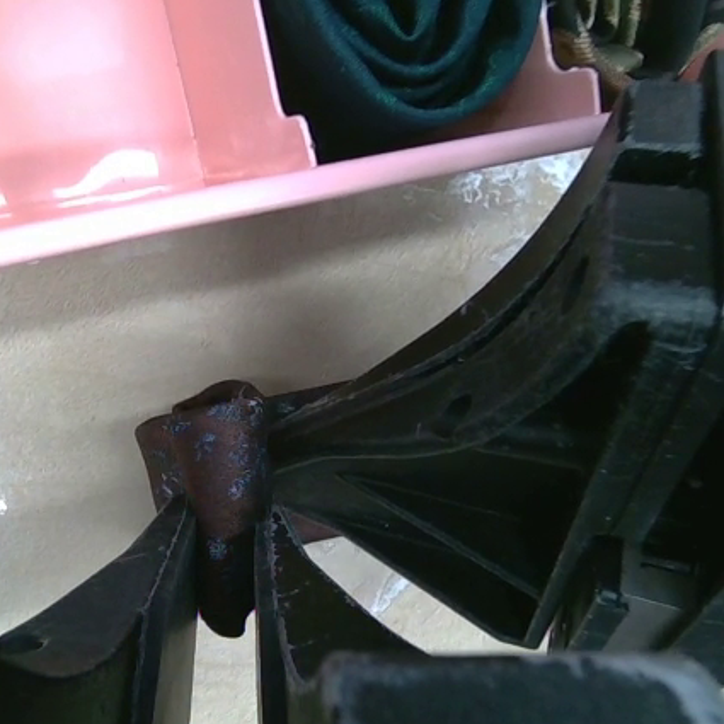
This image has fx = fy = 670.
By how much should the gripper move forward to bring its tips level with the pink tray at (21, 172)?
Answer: ~7.5 centimetres
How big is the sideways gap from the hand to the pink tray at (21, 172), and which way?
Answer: Left: 5.3 centimetres
